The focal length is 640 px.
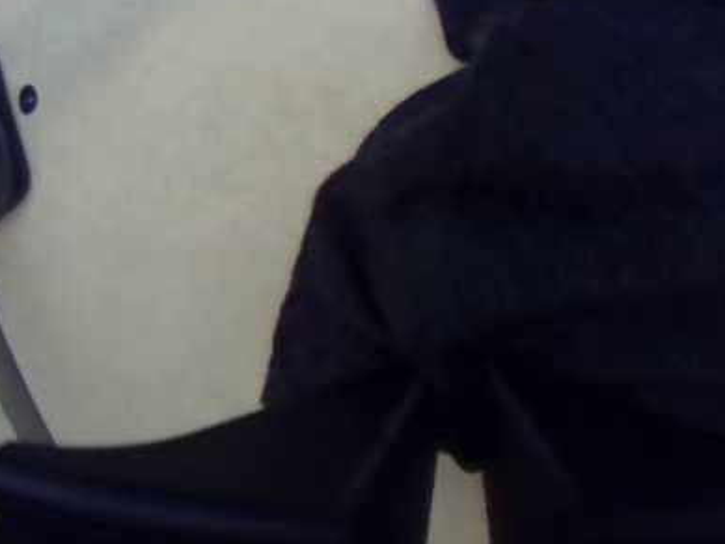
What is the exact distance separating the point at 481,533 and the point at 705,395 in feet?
0.178

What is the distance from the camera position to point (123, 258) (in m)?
0.129

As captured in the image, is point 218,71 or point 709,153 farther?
point 218,71

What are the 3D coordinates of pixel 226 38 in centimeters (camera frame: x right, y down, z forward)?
(-2.6, -4.1, 10.9)

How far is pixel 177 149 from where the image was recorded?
118 millimetres

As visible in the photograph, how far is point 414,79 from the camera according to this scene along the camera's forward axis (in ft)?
0.328

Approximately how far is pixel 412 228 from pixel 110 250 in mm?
70

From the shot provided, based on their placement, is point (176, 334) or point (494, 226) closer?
point (494, 226)

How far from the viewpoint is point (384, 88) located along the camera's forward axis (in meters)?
0.102

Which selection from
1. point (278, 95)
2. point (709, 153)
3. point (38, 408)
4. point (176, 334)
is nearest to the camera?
point (709, 153)

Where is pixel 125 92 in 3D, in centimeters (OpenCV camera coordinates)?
(-4.8, -3.4, 11.8)

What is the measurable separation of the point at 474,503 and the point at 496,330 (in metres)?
0.045

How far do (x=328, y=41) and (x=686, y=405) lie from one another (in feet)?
0.277

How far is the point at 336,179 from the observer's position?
10.9cm

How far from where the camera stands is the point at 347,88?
0.342ft

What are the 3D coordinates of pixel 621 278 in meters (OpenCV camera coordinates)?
(0.037, 0.001, 0.087)

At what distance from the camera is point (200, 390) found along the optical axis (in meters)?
0.133

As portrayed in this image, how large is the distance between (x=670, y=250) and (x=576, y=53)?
0.032 metres

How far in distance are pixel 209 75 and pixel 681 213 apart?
8.4cm

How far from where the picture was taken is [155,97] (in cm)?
11.7

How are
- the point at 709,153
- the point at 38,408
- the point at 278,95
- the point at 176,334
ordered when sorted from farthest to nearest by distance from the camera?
the point at 38,408 → the point at 176,334 → the point at 278,95 → the point at 709,153

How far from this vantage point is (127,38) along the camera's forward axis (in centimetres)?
11.5

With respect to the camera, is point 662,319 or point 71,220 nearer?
point 662,319
